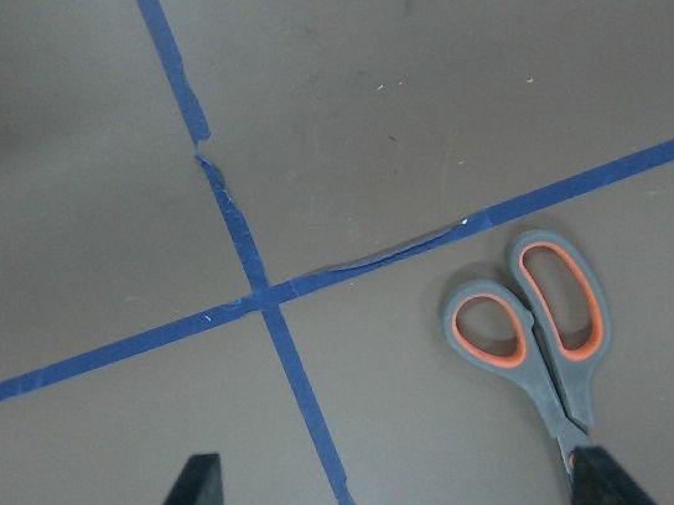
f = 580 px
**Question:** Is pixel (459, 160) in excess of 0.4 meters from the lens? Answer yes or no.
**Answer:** No

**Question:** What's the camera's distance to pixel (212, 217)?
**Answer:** 0.289 meters

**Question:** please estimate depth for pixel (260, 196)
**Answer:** 0.286 meters

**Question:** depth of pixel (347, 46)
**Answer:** 0.272 meters

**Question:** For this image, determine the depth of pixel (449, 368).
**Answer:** 0.296 meters

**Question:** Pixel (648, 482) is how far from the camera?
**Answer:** 0.301 meters

